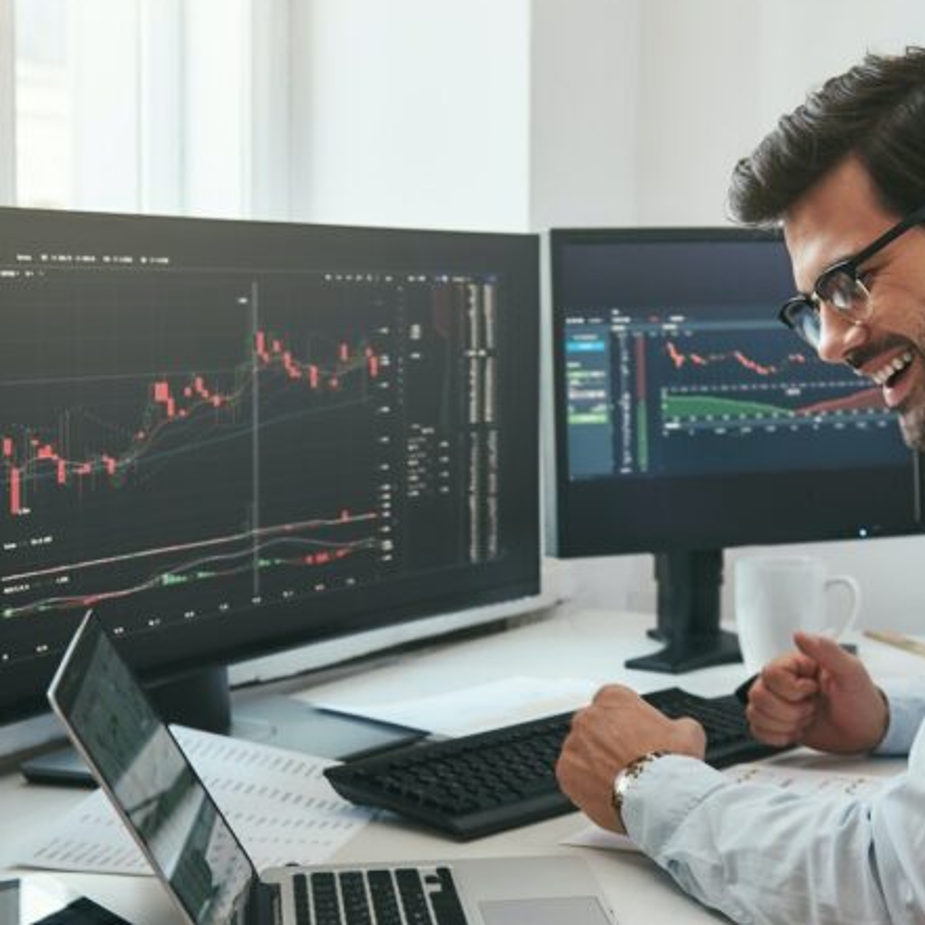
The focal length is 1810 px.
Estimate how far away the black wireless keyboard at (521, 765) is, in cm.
146.3
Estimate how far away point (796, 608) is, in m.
1.960
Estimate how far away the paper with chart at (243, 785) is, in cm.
142.0
